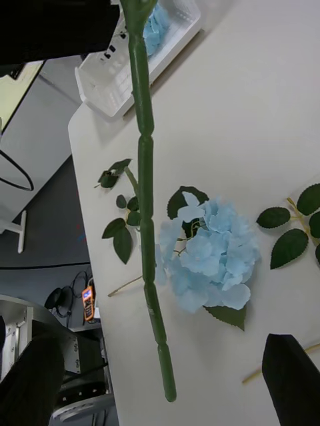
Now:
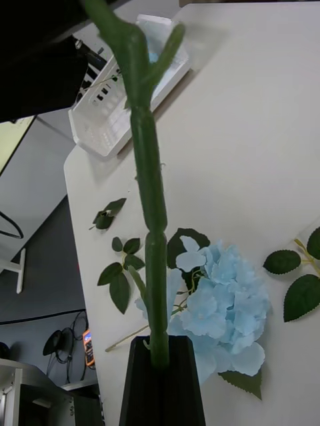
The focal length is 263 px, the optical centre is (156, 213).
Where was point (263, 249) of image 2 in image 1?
[258, 207]
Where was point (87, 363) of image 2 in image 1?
[86, 318]
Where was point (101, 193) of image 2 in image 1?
[106, 153]
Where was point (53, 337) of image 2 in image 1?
[53, 294]
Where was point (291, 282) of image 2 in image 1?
[279, 235]
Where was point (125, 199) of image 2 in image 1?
[129, 160]
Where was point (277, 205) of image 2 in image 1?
[275, 167]
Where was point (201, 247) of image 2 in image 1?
[200, 203]
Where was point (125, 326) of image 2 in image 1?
[126, 274]
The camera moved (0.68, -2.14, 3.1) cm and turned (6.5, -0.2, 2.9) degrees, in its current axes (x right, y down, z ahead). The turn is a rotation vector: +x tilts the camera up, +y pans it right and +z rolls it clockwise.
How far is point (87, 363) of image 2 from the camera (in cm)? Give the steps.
Match in image 1: (86, 318)
Lens distortion: small
With the camera's turn undone = (86, 318) rotated by (-6.5, 0.2, -2.9) degrees = (90, 358)
Parallax in y = 358 − 363 = -5 px, too small to triangulate
Depth ≈ 157.7 cm
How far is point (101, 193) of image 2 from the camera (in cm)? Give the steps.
Match in image 1: (106, 153)
Lens distortion: small
With the camera's turn undone = (106, 153) rotated by (-6.5, 0.2, -2.9) degrees = (106, 186)
Parallax in y = 186 − 193 = -7 px, too small to triangulate
Depth ≈ 72.8 cm
